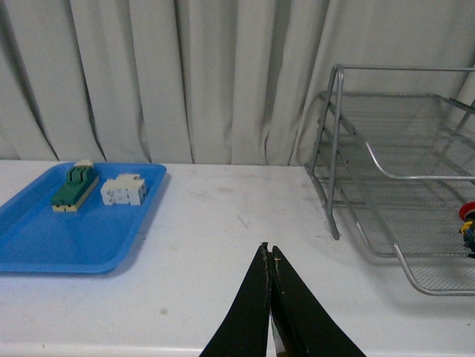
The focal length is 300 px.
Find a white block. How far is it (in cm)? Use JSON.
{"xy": [123, 190], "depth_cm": 57.1}
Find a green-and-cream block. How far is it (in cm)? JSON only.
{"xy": [74, 190], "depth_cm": 57.4}
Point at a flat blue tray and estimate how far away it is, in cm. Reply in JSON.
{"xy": [44, 238], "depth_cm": 49.9}
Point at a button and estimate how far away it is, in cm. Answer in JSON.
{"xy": [468, 211], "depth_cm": 38.3}
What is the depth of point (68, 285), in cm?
41.2
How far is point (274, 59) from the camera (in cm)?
60.8
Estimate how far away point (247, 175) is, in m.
0.710
